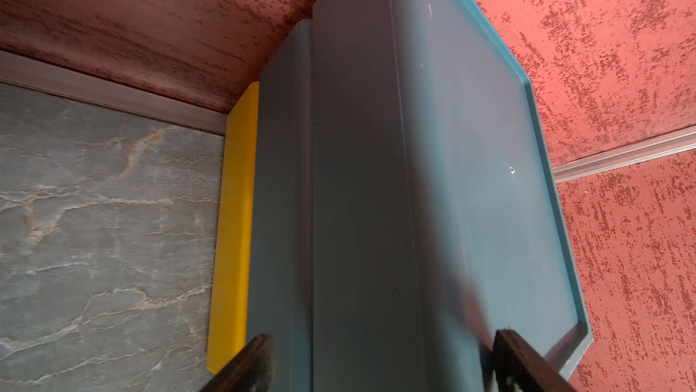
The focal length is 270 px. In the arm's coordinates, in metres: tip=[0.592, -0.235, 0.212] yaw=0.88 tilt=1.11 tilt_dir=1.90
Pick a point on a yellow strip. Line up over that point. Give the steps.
Yellow strip: at (234, 224)
Where the gripper would land: (384, 345)
Error right in the image ≈ -0.014 m
Error up in the image ≈ 0.067 m
Image right, in the arm's axes = (cos(yaw), sin(yaw)) = (cos(0.88), sin(0.88)) = (0.637, 0.771)
Image up, in the arm's axes = (-sin(yaw), cos(yaw)) = (-0.771, 0.637)
Move = error right * image right + error up * image up = -0.014 * (0.637, 0.771) + 0.067 * (-0.771, 0.637) = (-0.061, 0.032) m
Goal = tip + move = (0.592, -0.235) + (-0.061, 0.032) = (0.531, -0.203) m
Length of the move = sqrt((-0.061)^2 + 0.032^2) = 0.069 m
Lined up already (within 0.02 m)? 0.069 >= 0.02, so no
